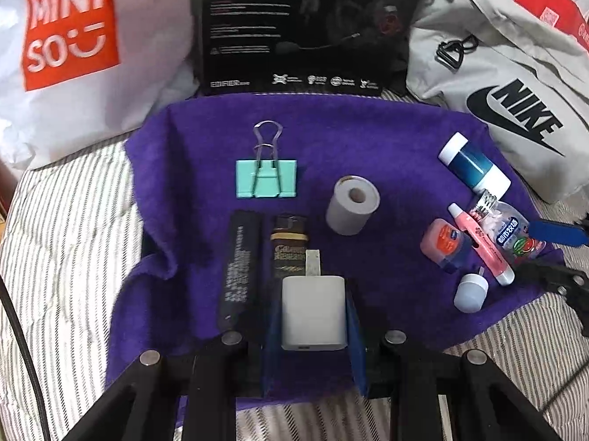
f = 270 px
Width-wise, the grey tape roll comes in at twenty-seven millimetres.
Between the teal binder clip and the grey Nike bag, the more distant from the lens is the grey Nike bag.
From the image, the width of the white charger plug is estimated at twenty-five millimetres.
Straight-line distance, the purple towel at (x=360, y=140) to the white charger plug at (x=313, y=311): one hundred eighty-two millimetres.
